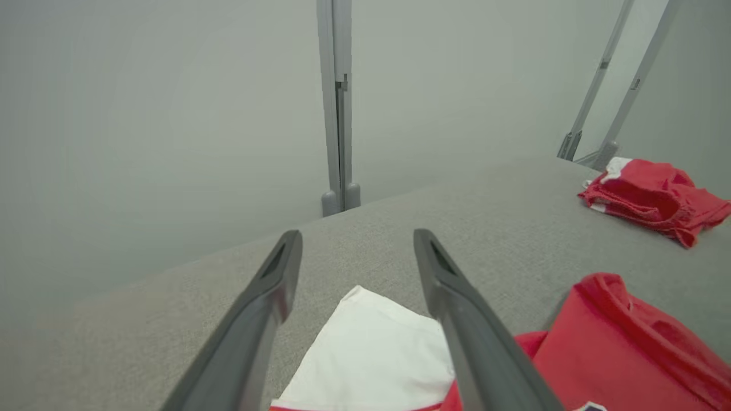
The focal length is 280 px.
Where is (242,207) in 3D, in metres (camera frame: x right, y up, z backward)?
(-0.273, 0.022, -0.613)

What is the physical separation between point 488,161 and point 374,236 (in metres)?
0.772

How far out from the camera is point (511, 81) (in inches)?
32.40

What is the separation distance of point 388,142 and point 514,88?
45.9 cm

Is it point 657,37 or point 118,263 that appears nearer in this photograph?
point 118,263

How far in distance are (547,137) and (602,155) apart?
222 mm

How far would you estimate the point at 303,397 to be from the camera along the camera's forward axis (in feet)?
0.673

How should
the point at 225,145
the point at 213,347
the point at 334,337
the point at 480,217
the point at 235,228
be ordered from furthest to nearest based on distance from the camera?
the point at 235,228, the point at 225,145, the point at 480,217, the point at 334,337, the point at 213,347

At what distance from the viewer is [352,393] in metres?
0.206

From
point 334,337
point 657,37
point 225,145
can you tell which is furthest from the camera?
point 657,37

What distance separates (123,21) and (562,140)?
1401mm

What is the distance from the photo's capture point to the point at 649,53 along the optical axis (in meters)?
0.876

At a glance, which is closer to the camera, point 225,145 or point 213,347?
point 213,347

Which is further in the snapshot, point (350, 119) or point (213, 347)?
point (350, 119)

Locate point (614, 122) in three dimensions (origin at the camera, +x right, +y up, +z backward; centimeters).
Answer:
(94.9, 36.5, -102.9)

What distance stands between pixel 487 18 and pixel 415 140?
1.098 feet

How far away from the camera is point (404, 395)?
20.5 centimetres

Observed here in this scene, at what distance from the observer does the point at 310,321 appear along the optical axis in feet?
0.848

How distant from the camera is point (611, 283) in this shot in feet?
0.857

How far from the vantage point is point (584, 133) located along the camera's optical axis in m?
1.142

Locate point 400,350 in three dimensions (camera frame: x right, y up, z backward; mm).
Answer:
(28, -111, -231)

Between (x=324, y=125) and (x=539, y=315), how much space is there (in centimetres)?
52.8

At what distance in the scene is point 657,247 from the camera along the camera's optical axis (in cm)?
34.7
